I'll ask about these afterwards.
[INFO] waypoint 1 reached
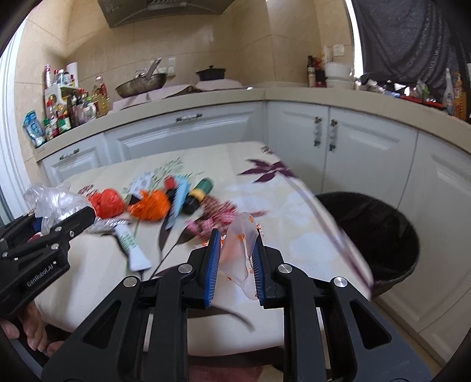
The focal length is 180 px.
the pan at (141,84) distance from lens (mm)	722
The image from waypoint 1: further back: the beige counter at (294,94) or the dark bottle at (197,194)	beige counter
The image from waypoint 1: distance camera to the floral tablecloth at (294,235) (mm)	195
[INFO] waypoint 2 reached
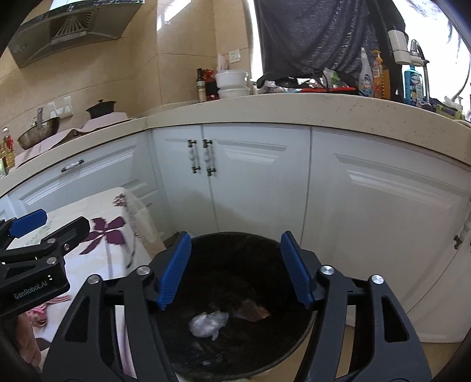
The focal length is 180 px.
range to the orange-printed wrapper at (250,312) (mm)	299
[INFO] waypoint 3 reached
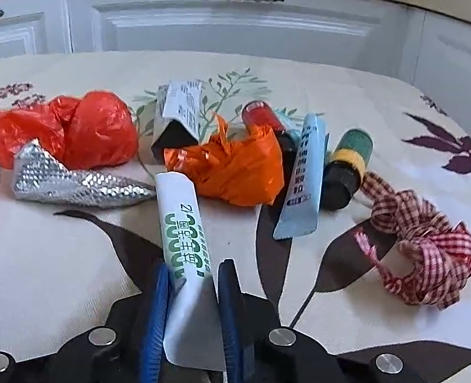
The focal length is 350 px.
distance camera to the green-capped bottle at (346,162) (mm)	189
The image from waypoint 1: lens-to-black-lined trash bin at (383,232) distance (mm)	322
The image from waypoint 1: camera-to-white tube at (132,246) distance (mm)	178
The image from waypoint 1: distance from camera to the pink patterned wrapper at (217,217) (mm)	194
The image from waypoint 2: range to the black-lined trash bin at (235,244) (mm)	341
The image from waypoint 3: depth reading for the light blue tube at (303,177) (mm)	178
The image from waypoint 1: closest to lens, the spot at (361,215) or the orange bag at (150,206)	orange bag at (150,206)
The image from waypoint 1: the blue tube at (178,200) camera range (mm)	243
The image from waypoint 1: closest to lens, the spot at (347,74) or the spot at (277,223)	spot at (277,223)
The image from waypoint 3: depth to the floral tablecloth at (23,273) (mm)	130
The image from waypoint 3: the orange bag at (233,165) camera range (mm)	168
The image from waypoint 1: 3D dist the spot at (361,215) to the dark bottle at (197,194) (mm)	388
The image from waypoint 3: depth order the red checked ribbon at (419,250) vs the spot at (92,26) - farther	spot at (92,26)
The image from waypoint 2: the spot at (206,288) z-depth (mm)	327
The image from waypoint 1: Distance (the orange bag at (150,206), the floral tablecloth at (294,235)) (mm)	187
